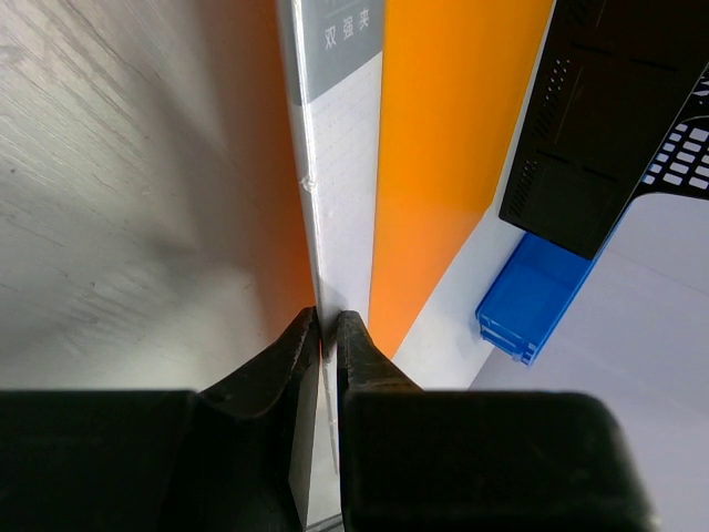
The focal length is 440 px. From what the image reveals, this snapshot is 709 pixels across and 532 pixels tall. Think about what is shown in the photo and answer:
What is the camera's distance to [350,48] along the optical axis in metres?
0.101

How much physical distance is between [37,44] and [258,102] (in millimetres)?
55

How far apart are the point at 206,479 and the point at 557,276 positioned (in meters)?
0.563

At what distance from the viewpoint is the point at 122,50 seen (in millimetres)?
89

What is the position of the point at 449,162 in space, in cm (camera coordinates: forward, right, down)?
(24.3, 5.8, -6.0)

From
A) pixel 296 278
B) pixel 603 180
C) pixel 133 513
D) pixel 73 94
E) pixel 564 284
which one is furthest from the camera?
pixel 564 284

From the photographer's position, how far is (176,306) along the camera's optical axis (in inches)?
5.42

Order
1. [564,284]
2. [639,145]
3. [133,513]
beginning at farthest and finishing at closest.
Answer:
[564,284], [639,145], [133,513]

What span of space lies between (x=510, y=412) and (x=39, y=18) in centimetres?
9.7

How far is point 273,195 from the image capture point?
14.8cm

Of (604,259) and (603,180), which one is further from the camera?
(604,259)

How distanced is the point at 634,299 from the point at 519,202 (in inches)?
30.39

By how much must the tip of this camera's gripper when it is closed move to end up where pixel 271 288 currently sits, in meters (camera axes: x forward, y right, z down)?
(0.025, -0.024, -0.009)

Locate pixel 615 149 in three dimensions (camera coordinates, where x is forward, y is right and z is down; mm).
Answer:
(295, 184, -83)

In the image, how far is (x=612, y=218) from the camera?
1.088ft

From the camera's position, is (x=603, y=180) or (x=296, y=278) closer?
(x=296, y=278)

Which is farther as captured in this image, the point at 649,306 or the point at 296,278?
the point at 649,306

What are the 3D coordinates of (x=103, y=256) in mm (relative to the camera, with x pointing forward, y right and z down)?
(109, -61, -3)

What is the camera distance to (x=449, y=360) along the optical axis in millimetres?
568

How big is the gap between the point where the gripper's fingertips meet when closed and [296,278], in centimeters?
4.1

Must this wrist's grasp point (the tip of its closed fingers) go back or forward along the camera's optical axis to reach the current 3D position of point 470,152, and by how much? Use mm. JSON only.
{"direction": "forward", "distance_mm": 116}

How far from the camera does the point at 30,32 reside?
3.01 inches

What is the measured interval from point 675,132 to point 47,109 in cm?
52.8

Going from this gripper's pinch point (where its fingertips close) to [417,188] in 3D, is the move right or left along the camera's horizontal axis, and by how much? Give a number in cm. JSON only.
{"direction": "right", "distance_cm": 4.2}

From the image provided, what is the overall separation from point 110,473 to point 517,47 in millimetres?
282

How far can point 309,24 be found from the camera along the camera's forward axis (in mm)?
87

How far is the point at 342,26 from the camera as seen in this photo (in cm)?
9.6
